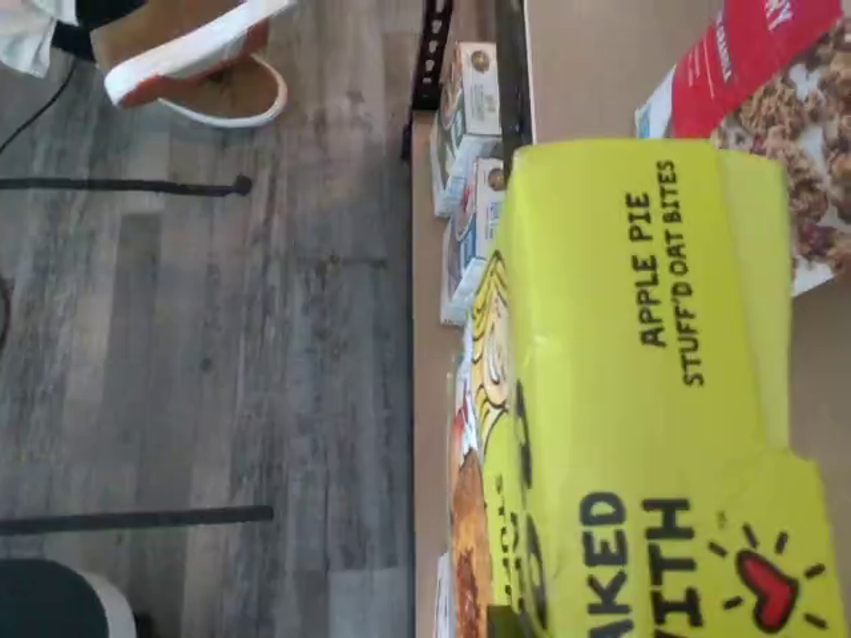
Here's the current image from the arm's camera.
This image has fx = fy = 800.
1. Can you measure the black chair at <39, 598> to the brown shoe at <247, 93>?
779 millimeters or so.
